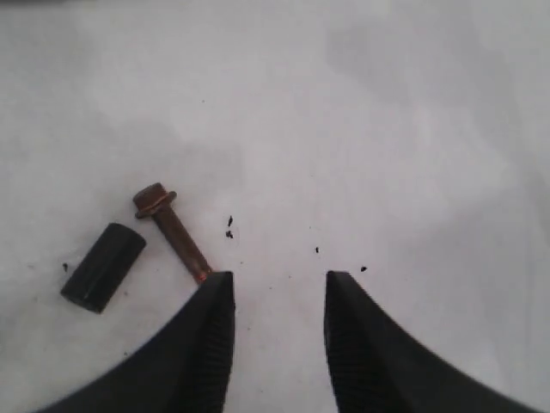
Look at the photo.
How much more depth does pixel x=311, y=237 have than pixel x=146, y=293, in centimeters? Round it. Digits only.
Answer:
6
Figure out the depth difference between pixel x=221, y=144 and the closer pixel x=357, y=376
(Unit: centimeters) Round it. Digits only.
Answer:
13
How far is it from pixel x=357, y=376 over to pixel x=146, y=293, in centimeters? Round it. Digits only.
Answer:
12
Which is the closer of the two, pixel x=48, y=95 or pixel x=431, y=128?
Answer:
pixel x=48, y=95
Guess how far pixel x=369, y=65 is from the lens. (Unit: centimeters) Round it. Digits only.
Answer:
30
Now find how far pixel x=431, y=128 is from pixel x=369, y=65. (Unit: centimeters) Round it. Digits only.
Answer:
8
